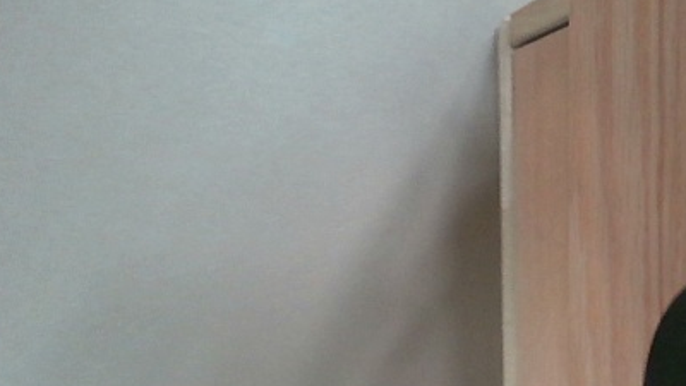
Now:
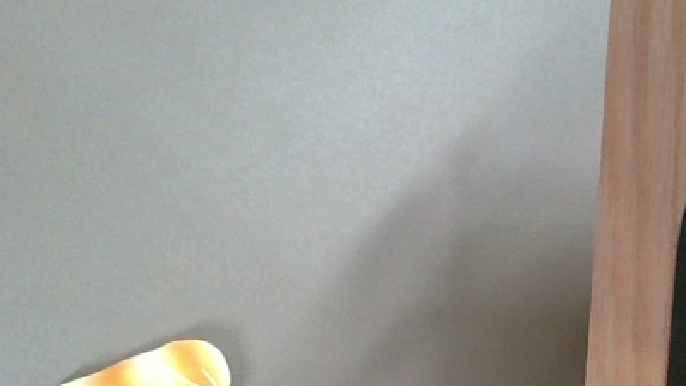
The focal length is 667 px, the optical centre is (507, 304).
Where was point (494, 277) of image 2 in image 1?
[198, 286]
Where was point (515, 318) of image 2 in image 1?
[235, 329]
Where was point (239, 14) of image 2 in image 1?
out of view
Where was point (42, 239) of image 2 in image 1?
out of view
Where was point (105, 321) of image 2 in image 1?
out of view
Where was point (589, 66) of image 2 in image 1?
[281, 10]
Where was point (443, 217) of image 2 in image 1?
[113, 225]
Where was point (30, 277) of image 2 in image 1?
out of view
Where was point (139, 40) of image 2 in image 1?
out of view
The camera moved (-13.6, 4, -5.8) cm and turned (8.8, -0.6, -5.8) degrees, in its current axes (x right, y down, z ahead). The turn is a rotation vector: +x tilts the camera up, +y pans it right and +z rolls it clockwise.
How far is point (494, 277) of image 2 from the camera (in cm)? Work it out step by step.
In image 1: (198, 286)
Lens distortion: small
Corrected for the turn = (198, 286) rotated by (-8.8, 0.6, 5.8) degrees = (203, 358)
Parallax in x = 203 - 494 = -291 px
Pixels from centre = 203 - 507 = -304 px
Depth = (focal length * move right - pixels from centre * move ahead) / parallax = (667 * (-13.6) - (-304) * (-5.8)) / (-291) = (-9071.2 - 1763.2) / (-291) = -10834.4 / (-291) = 37.2 cm
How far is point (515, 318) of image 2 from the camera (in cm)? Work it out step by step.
In image 1: (235, 329)
Lens distortion: small
Corrected for the turn = (235, 329) rotated by (-8.8, 0.6, 5.8) degrees = (233, 405)
Parallax in x = 233 - 515 = -282 px
Pixels from centre = 233 - 507 = -274 px
Depth = (focal length * move right - pixels from centre * move ahead) / parallax = (667 * (-13.6) - (-274) * (-5.8)) / (-282) = (-9071.2 - 1589.2) / (-282) = -10660.4 / (-282) = 37.8 cm
